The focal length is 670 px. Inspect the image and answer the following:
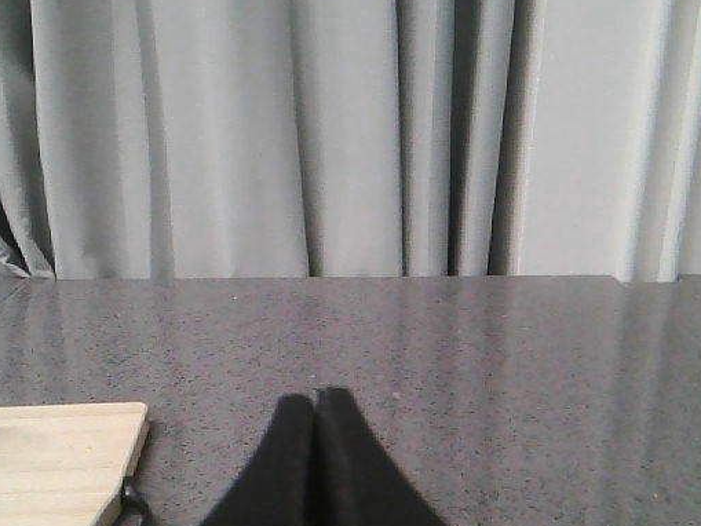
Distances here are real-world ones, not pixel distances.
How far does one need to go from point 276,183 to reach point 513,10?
31.4cm

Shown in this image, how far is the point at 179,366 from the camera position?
1.870ft

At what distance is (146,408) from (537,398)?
292 mm

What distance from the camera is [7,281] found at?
2.511 feet

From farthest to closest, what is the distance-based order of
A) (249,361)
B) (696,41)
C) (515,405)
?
(696,41) > (249,361) > (515,405)

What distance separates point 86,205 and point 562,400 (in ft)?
1.783

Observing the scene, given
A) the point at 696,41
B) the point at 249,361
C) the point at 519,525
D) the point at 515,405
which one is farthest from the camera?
the point at 696,41

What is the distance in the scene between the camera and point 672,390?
21.45 inches

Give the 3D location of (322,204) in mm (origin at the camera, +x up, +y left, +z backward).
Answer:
(69, 32, -786)

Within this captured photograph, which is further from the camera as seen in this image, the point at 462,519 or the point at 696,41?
the point at 696,41

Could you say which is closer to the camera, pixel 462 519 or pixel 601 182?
pixel 462 519

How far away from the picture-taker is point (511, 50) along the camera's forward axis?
755 mm

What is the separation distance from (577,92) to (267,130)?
13.33 inches

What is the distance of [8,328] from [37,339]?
46 mm

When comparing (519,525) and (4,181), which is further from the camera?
(4,181)

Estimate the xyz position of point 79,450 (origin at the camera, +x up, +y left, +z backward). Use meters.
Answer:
(-0.118, 0.170, -0.419)

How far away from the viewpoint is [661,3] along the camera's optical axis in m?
0.705

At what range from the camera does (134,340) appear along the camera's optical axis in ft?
2.024

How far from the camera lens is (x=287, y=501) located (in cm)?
7.9

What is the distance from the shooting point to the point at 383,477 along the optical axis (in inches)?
3.36

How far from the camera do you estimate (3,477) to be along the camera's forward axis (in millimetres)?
394

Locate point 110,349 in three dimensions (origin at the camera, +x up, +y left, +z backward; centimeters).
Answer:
(-7.7, 21.6, -60.1)

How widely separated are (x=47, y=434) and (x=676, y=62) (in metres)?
0.692
